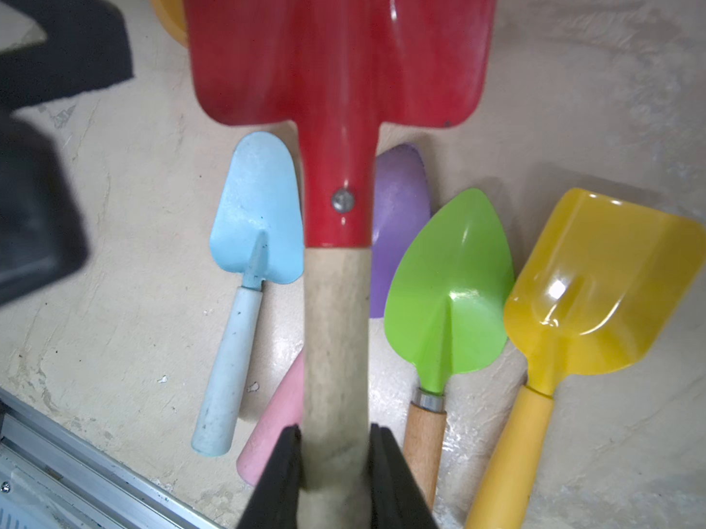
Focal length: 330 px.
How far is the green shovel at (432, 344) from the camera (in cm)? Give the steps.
Physical size ≈ 6.6 cm
Edges: (388, 339), (499, 353)
Apparent size = √((499 - 388)² + (353 - 339)²) = 112 px
Depth = focal length × physical size / apparent size = 330 × 6.6 / 112 = 19.4 cm
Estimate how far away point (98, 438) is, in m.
0.288
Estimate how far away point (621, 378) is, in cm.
18.1
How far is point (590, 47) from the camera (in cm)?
17.9
